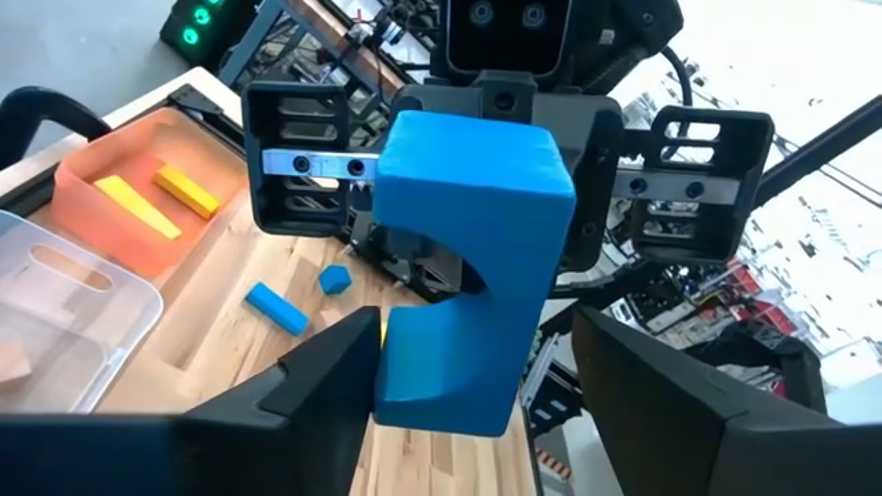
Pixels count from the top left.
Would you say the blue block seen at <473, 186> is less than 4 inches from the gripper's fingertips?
yes
